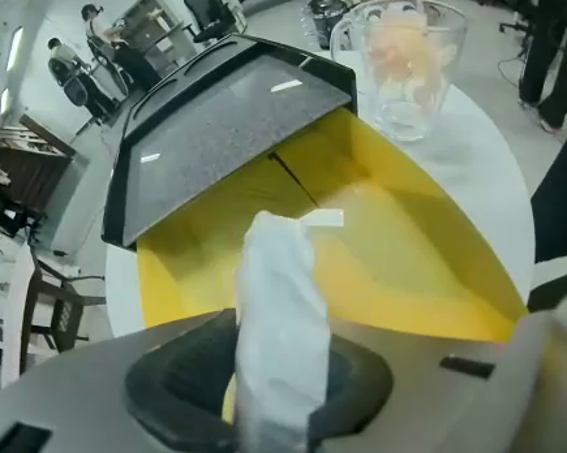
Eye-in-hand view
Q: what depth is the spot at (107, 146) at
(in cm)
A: 167.9 centimetres
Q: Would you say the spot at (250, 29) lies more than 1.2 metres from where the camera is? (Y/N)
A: Y
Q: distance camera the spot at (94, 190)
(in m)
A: 1.592 metres
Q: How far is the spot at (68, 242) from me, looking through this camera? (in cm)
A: 133.0 centimetres
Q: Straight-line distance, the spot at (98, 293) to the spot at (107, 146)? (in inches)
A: 70.2 inches
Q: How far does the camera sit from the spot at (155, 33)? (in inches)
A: 58.7 inches
